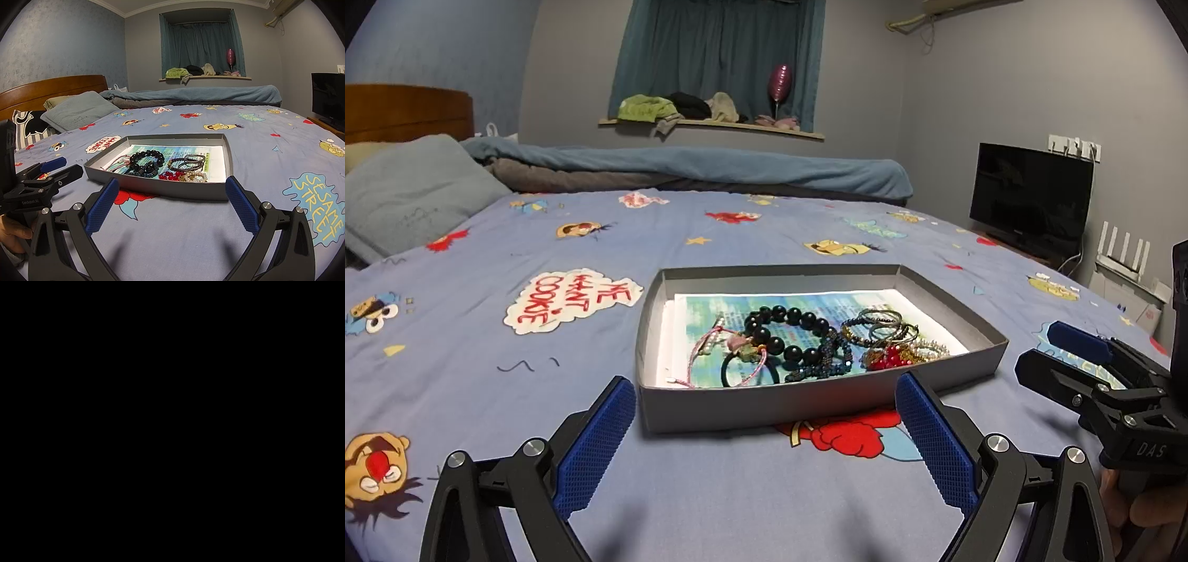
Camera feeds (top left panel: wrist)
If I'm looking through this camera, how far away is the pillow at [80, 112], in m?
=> ~0.842 m
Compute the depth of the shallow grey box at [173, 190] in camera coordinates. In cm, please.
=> ~18.3 cm
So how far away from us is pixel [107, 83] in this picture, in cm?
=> ~179.0 cm
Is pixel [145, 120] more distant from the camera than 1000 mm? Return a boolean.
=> False
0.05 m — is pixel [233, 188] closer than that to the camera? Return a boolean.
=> False
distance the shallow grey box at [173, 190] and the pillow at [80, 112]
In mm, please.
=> ~1013 mm
